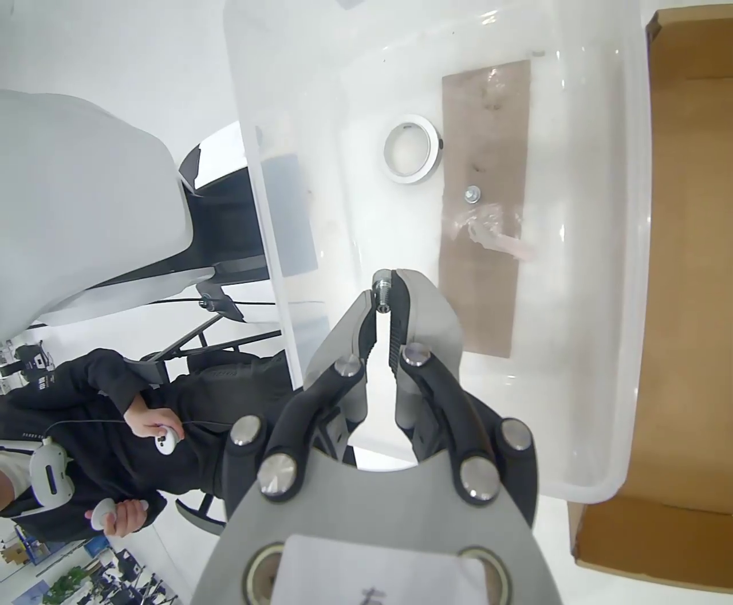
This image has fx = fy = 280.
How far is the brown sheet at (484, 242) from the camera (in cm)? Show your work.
Actual size ≈ 21.7 cm
Endpoints: (482, 354), (488, 68)
Size in the image = √((488 − 482)² + (354 − 68)²) = 286 px
Depth = focal length × actual size ÷ size in the image = 280 × 21.7 ÷ 286 = 21.2 cm
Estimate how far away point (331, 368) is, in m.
0.09
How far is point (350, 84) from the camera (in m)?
0.23
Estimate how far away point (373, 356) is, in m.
0.28
